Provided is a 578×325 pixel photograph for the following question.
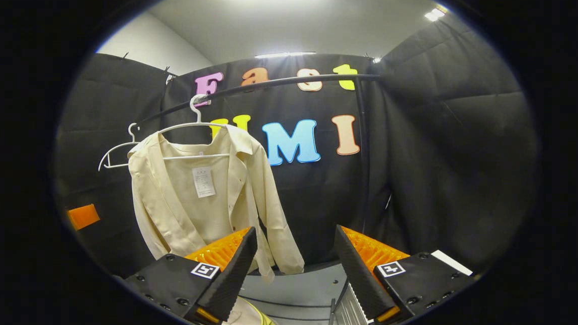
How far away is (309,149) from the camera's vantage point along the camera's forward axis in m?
1.005

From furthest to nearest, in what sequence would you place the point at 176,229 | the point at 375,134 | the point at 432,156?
the point at 375,134 → the point at 432,156 → the point at 176,229

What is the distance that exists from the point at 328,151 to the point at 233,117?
0.698m

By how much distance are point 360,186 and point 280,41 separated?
2.387 metres

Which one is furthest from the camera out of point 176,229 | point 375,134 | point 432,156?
point 375,134

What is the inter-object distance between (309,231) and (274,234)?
68.3 centimetres

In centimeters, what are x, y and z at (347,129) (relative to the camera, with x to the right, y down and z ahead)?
(38.7, -25.3, 99.5)

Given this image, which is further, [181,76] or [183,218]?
[181,76]

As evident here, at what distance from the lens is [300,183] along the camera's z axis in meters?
1.026

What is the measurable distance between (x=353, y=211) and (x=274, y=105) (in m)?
1.019

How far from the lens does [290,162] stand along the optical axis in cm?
101.6

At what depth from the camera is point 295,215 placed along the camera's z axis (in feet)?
3.448

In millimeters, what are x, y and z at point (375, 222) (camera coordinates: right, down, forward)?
(677, 546, 1059)

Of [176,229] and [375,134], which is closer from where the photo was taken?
[176,229]

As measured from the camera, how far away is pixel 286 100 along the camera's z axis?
1.011 metres

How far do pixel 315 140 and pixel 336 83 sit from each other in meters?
0.523

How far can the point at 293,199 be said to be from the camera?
103.7 cm

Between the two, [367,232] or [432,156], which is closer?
[432,156]

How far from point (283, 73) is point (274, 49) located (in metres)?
1.522

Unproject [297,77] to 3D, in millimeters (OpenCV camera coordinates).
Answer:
(16, -217, 316)

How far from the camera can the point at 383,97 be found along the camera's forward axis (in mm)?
894

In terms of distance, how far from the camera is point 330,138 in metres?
1.003

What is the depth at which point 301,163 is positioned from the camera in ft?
3.334
